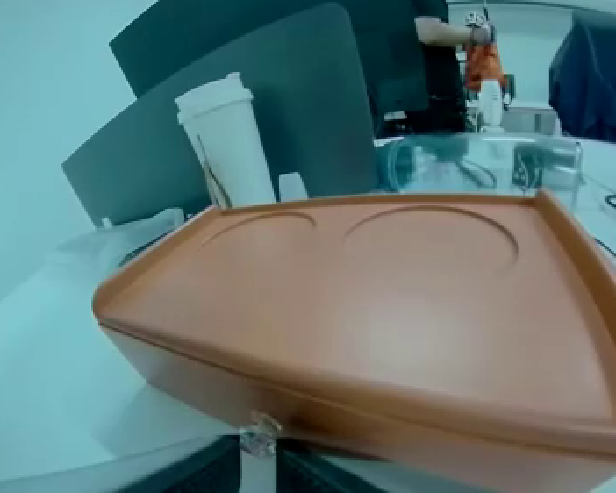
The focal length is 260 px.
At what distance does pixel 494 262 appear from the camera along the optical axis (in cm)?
10.6

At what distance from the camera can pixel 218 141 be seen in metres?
0.278

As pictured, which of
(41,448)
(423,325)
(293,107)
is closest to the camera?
(423,325)

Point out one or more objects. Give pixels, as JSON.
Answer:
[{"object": "small clear knob", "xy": [258, 435]}]

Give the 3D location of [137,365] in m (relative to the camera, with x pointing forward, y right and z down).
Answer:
(0.138, -0.111, 0.075)

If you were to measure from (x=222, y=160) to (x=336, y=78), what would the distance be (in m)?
0.172

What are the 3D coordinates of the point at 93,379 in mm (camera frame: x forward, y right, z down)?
(168, -190, 113)

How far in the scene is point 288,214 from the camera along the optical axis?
19.4 centimetres

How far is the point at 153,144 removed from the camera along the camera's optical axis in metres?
0.451

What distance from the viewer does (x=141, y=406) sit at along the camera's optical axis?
0.140m

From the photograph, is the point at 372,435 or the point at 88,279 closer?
the point at 372,435

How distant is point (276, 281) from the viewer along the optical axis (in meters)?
0.123

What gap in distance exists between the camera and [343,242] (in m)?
0.143

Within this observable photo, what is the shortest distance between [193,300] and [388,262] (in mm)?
95

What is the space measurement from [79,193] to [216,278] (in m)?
0.795

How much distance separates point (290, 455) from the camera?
0.077 meters

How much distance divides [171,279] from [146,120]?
0.435m

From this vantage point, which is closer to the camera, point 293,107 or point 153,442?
point 153,442
